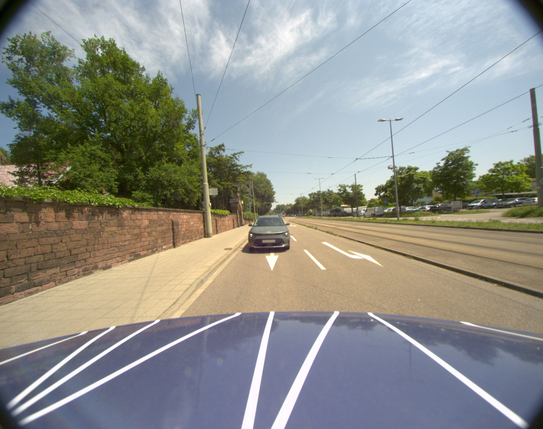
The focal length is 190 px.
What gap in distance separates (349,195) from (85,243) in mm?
54881

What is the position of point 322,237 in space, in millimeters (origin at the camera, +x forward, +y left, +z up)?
(13530, -3561, -1454)

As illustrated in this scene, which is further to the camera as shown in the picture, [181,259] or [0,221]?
[181,259]

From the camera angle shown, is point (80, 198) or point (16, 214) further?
point (80, 198)

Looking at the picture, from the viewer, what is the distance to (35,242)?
4088 millimetres

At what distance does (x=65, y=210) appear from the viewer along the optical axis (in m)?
4.63

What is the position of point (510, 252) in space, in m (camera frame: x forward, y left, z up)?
(6.16, -7.69, -1.15)

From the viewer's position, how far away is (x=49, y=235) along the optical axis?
4336mm

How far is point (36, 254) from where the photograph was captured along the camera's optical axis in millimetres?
4088

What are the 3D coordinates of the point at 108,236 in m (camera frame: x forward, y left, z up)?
(5.88, 5.06, -0.61)

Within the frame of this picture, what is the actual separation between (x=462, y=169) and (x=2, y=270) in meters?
41.4

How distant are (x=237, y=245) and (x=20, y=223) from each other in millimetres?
7369

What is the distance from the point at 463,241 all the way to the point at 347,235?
5.88 metres

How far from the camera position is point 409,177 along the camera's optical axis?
1190 inches

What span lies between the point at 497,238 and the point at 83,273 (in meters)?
15.4

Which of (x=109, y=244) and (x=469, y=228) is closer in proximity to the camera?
(x=109, y=244)

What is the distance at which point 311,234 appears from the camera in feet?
50.4

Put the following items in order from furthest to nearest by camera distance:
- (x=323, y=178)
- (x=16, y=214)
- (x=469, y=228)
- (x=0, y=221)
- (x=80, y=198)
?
(x=323, y=178) > (x=469, y=228) > (x=80, y=198) > (x=16, y=214) > (x=0, y=221)

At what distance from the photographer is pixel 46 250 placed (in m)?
4.28

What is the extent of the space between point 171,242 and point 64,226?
4917mm

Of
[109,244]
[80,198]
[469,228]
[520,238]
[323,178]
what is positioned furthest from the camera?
[323,178]

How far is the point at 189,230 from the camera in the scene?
37.9 ft

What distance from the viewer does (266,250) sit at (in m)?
7.64
